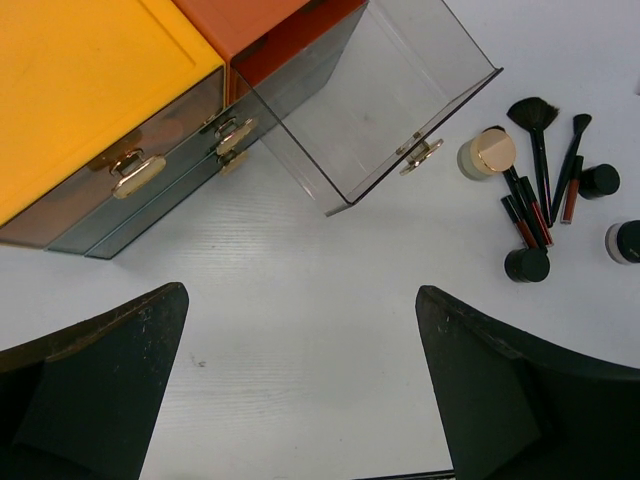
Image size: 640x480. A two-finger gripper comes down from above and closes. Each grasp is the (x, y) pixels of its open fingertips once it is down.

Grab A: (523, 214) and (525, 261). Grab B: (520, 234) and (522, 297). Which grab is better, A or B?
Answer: B

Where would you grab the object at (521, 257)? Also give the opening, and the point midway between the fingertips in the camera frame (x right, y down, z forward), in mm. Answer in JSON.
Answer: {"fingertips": [[520, 242], [525, 289]], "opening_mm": 64, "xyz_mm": [277, 26, 520]}

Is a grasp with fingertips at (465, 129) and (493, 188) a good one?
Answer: Yes

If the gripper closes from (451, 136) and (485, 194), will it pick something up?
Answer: Yes

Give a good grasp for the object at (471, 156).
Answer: [[469, 132], [494, 183]]

